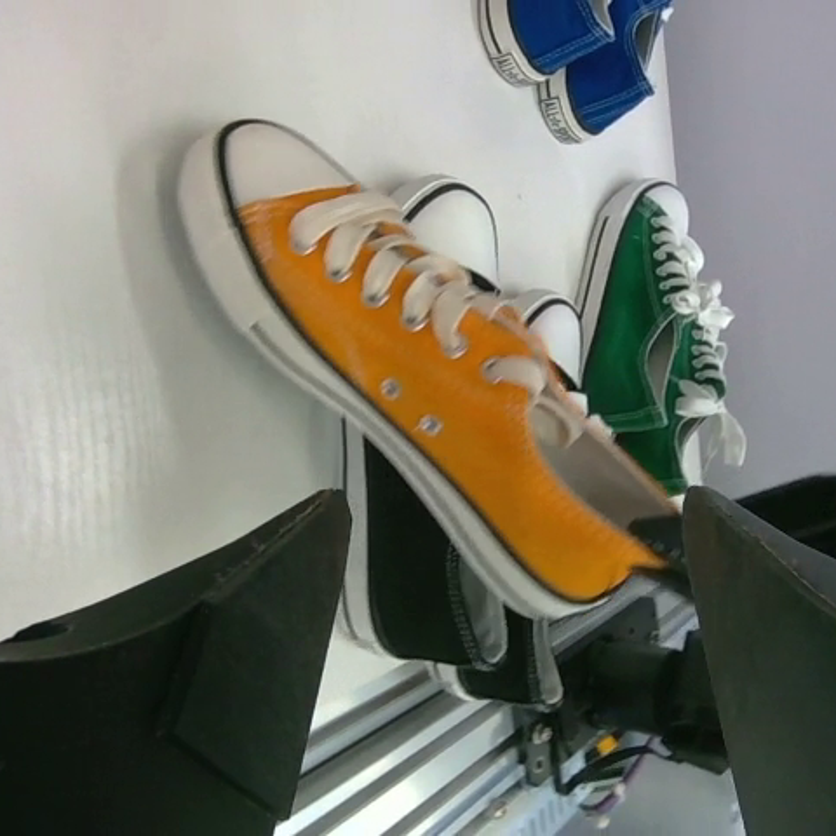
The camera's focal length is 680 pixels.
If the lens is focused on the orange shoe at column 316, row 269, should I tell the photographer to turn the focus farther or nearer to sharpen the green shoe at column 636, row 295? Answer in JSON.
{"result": "farther"}

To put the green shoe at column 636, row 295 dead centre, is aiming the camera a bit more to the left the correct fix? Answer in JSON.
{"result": "no"}

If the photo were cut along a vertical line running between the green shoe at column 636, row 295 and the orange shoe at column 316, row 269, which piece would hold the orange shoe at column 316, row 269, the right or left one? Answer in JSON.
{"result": "left"}

